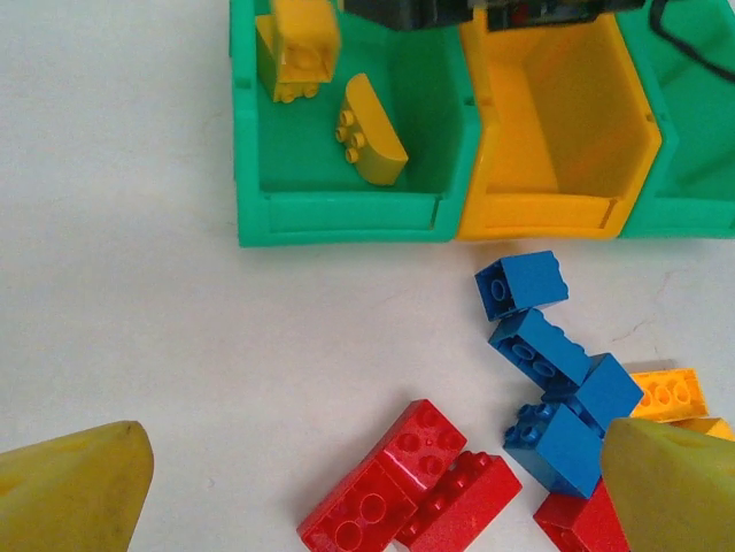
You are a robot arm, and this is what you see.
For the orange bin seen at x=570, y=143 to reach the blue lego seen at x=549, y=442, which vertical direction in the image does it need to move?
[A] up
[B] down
B

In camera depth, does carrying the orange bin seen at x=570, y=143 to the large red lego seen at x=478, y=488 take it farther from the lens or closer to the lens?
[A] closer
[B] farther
A

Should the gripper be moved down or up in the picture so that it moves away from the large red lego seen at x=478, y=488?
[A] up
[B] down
A

